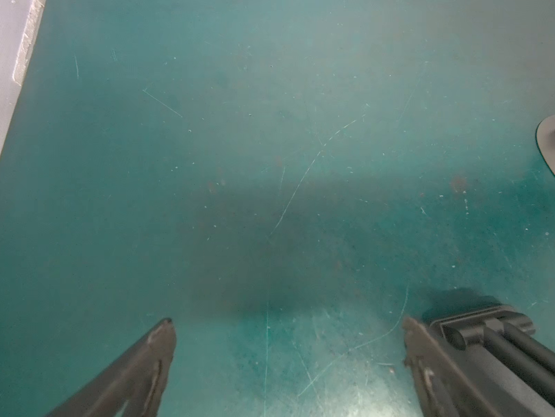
**Question:** what is the distance from camera to the surface at (114, 104) minus the distance to the surface at (359, 206)
A rough figure will do. Reply in plain English.
**Answer:** That's about 0.04m.

**Question:** Which is closer to the camera if you compare the surface at (248, 206) and the surface at (368, 19)? Reply in plain English.
**Answer:** Should be the surface at (248, 206).

**Question:** Depth estimate for the surface at (494, 103), please. A rough figure will do. Reply in plain English.
**Answer:** 0.22m.

**Question:** What's the distance to the surface at (226, 348) from the camera position? A rough figure will do. Reply in plain English.
**Answer:** Looks like 0.17m.

